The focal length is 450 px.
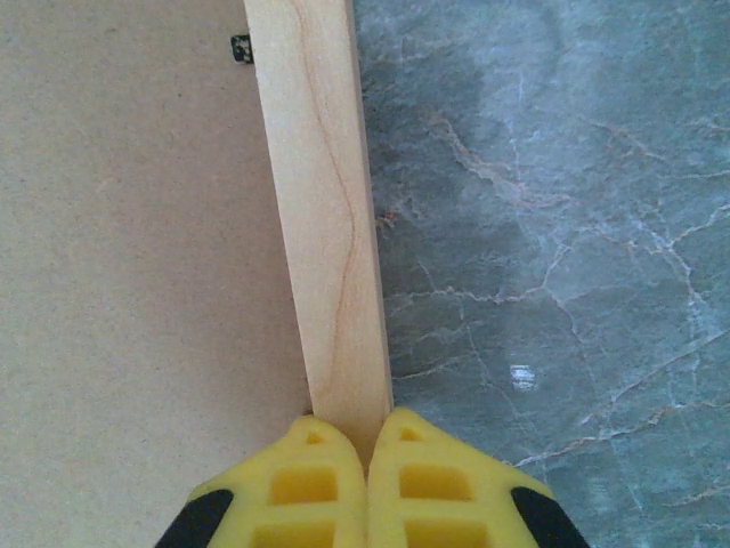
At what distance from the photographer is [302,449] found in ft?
0.248

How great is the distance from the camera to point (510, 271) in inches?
3.61

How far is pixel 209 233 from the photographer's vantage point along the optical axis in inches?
3.70

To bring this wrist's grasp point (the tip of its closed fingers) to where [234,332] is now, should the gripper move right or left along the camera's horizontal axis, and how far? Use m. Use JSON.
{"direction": "left", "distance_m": 0.031}

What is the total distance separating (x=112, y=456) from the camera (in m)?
0.115

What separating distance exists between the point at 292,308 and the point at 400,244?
0.028 m

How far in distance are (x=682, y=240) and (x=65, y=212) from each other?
128 millimetres

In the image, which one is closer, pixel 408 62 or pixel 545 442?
pixel 408 62

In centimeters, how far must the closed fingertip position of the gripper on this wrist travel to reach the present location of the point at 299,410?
2.1

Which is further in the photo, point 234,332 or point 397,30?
point 234,332

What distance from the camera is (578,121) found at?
0.268 feet

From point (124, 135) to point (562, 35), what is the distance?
8.5cm

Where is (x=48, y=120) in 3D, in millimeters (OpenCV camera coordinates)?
(-65, -30, 89)

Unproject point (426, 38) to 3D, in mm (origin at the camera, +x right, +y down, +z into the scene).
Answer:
(10, -41, 79)

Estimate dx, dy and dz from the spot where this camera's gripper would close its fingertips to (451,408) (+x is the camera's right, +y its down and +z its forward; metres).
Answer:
(0.018, -0.003, 0.010)

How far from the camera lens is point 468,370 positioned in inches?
3.92

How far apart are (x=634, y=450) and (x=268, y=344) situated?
8.9 centimetres

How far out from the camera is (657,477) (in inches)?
4.18

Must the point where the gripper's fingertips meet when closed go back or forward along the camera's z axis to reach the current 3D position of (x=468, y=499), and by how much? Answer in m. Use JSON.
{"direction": "back", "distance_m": 0.027}

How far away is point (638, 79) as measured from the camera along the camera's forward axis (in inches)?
3.11

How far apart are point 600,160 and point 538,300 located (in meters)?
0.030

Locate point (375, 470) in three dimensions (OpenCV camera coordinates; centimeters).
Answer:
(0.1, 3.1, 6.8)

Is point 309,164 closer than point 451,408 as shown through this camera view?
Yes

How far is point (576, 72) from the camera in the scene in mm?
79

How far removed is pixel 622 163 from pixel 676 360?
4.6 centimetres
